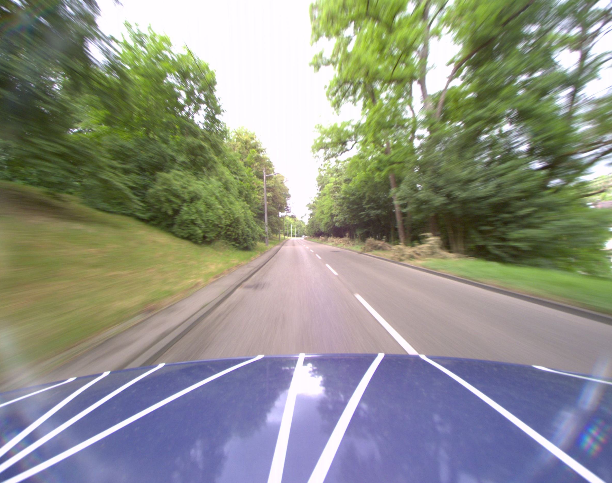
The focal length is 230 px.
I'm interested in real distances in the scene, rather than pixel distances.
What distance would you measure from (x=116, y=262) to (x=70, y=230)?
281 centimetres

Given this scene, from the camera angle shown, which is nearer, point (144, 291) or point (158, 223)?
point (144, 291)

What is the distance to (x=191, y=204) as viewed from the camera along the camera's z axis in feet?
45.1

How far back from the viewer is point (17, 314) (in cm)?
366

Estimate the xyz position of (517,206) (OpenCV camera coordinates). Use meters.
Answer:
(8.47, -1.40, 9.51)

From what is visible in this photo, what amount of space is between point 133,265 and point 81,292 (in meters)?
2.56

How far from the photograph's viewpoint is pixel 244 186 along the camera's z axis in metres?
20.5

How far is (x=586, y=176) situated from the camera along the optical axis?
37.7 feet

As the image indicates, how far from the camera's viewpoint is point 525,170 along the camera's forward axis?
9.90 m

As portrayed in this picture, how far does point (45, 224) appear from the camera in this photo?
25.2 ft

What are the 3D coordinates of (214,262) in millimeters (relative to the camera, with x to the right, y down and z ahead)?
(-4224, 968, 10640)

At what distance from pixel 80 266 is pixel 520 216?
14780mm

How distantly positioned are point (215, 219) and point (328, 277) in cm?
821

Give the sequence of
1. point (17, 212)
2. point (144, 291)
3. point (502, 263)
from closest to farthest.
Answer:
point (144, 291) → point (17, 212) → point (502, 263)

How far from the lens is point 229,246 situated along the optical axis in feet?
51.9

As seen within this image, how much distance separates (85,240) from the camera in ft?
24.5

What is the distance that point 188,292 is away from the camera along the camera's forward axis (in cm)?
653

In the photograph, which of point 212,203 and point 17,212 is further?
point 212,203

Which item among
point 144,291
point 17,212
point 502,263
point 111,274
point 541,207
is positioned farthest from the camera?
point 502,263

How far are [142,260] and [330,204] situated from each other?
92.8 ft

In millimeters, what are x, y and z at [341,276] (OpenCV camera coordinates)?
(1356, 1359, 9208)

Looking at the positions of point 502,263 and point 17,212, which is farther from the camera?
point 502,263

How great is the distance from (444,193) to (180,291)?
10.7 metres
